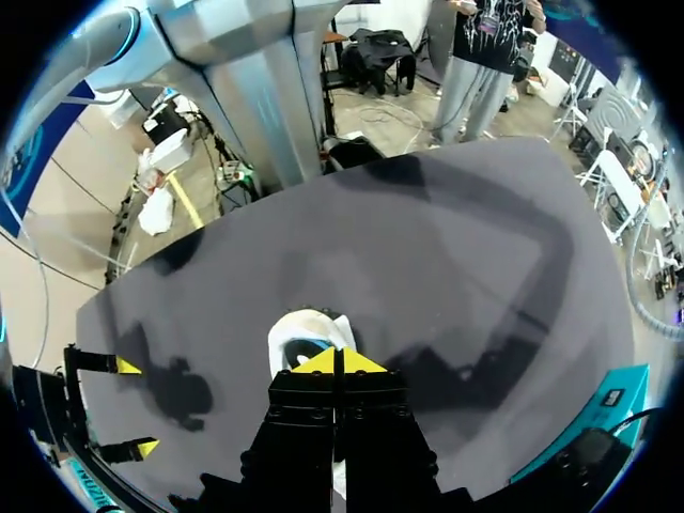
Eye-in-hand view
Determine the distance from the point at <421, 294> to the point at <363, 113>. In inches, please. 70.8 inches
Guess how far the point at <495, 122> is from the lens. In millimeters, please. 1493 millimeters
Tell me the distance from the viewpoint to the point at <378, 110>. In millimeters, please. 1575 millimeters
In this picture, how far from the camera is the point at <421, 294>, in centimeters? 29.4 centimeters
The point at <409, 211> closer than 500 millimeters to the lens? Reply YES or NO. YES
